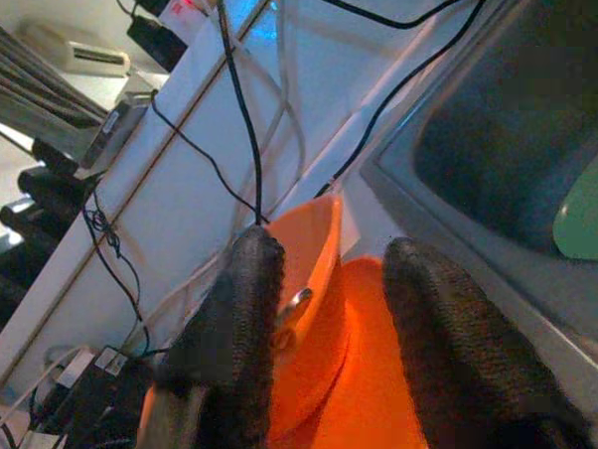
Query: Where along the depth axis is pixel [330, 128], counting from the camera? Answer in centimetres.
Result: 51.7 centimetres.
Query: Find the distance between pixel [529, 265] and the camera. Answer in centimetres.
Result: 16.6 centimetres.
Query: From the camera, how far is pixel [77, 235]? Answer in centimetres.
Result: 53.6 centimetres.
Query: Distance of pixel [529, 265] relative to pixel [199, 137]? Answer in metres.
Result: 0.428 metres.
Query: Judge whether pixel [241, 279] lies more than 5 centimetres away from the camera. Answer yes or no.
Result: Yes.
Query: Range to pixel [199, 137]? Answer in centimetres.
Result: 50.9 centimetres.
